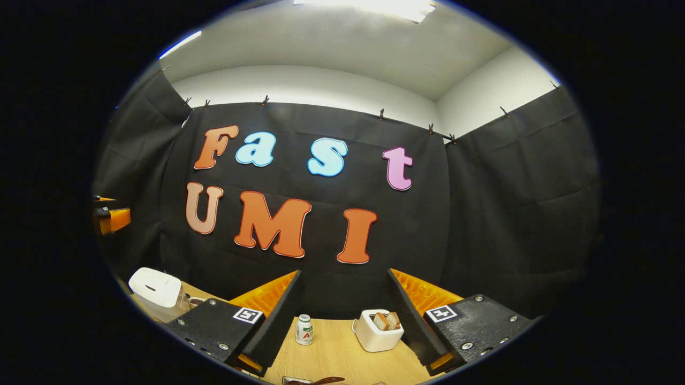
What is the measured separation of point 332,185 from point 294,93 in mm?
1374

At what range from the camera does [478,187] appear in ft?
2.512

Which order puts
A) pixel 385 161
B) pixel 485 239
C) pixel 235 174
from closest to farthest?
pixel 485 239, pixel 235 174, pixel 385 161

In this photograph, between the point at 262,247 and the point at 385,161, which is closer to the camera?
the point at 262,247

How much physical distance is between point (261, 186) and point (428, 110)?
7.003ft

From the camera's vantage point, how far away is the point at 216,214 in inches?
27.47

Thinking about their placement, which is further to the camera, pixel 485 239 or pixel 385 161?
pixel 385 161

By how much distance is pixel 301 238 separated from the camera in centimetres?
74.5

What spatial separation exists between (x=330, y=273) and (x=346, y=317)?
31.2cm

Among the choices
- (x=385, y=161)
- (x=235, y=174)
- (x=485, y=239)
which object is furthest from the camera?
(x=385, y=161)

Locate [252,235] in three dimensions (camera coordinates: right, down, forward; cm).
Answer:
(-43.2, 21.0, 71.3)

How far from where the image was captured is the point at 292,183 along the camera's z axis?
0.803 meters

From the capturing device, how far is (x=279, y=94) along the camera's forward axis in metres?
1.395

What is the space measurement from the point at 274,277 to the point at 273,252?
0.145 m

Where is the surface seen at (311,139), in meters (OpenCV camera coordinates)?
(-0.177, -0.355, 0.893)

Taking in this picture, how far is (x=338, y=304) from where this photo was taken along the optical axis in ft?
2.263

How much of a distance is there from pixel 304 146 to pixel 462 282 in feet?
3.789

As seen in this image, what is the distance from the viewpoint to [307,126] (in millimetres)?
914

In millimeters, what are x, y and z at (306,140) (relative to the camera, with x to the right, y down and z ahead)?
(-205, -346, 883)

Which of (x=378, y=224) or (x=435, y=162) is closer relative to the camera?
(x=378, y=224)

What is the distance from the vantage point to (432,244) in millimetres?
834

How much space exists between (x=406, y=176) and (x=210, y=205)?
3.630 ft

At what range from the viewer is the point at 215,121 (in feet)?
2.655
